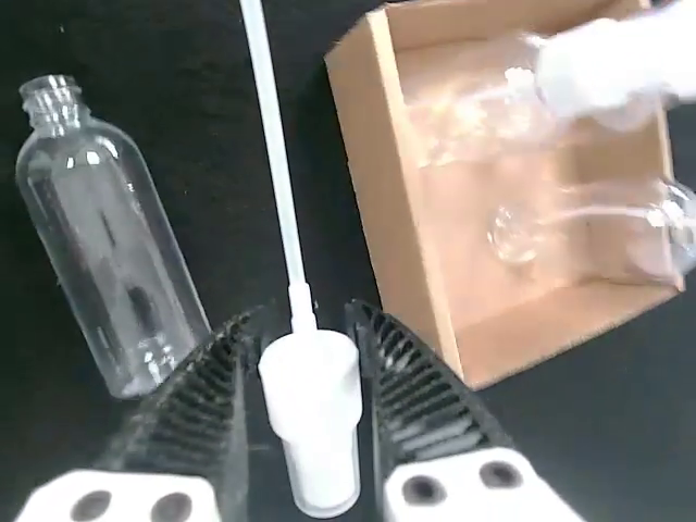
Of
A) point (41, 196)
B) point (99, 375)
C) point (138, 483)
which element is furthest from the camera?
point (99, 375)

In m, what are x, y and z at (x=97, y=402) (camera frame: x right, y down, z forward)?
(-0.099, 0.060, 0.201)

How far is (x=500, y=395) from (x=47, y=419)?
8.77 inches

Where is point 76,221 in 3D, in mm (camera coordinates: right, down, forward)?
(-92, -12, 172)

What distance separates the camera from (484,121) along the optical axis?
0.266 m

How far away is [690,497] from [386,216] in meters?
0.325

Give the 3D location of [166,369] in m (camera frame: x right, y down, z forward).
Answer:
(-0.064, 0.041, 0.180)

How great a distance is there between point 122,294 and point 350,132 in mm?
119

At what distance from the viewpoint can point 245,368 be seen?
0.112 metres

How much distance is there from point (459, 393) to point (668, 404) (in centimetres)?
31.6

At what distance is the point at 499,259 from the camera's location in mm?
276

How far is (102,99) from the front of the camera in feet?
0.650

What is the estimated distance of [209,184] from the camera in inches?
8.45

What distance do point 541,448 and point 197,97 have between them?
267 mm

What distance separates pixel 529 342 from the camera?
24.5cm

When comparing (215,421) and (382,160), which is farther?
(382,160)

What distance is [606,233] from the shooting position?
11.13 inches

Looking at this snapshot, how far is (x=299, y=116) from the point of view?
0.229 meters

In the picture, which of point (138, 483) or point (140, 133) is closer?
point (138, 483)

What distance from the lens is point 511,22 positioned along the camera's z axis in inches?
9.91

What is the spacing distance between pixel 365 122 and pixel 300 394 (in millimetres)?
134

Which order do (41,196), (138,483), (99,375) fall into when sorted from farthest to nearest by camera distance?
(99,375)
(41,196)
(138,483)
